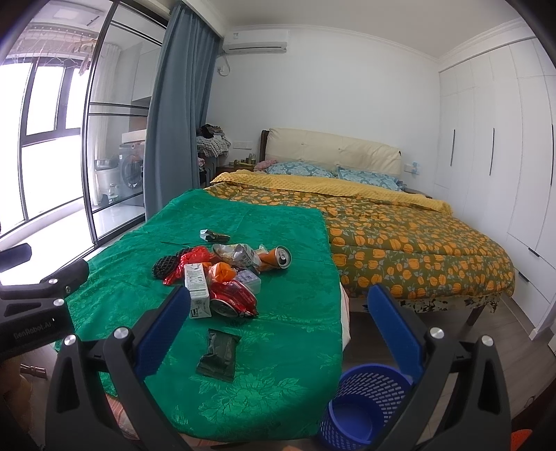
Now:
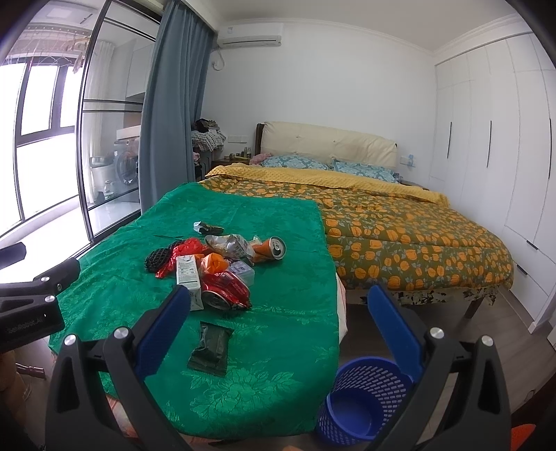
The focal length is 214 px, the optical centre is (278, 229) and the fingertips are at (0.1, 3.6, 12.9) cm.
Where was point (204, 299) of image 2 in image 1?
[212, 307]
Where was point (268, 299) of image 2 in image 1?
[274, 307]
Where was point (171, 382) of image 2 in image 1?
[180, 387]
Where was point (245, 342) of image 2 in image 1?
[252, 349]
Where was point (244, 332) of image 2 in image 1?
[251, 339]
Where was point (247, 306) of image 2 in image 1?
[254, 314]
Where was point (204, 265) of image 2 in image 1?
[212, 274]
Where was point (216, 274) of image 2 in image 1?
[224, 283]
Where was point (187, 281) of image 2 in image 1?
[196, 289]
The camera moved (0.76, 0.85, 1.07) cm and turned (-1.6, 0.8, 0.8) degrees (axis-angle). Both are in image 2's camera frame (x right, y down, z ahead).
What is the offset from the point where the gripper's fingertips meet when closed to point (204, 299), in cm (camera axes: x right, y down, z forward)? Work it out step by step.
Match in image 1: (212, 307)
Lens distortion: small
Without the rotation = (212, 307) rotated by (1.6, -0.8, -0.8) degrees = (210, 302)
Shift in x = 210 − 204 = 6 px, too small to triangulate
Depth ≈ 32.5 cm
Right of the camera ≈ -12.1 cm
Down from the camera ≈ 11.6 cm
From the fingertips = (right, down, depth) − fingertips = (-12.1, 11.6, 32.5) − (0.1, 3.6, 12.9) = (-12.2, 8.0, 19.6) cm
If I closed now, would that point be between the fingertips? no
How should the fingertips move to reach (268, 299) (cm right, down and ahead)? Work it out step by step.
Match in image 1: (274, 307)
Lens distortion: small
Without the rotation = (274, 307) rotated by (1.6, -0.8, -0.8) degrees = (272, 300)
Shift in x = 272 − 268 = 4 px, too small to triangulate
Depth ≈ 38.1 cm
Right of the camera ≈ -1.8 cm
Down from the camera ≈ 13.0 cm
From the fingertips = (right, down, depth) − fingertips = (-1.8, 13.0, 38.1) − (0.1, 3.6, 12.9) = (-1.9, 9.4, 25.2) cm
If I closed now, would that point be between the fingertips? no
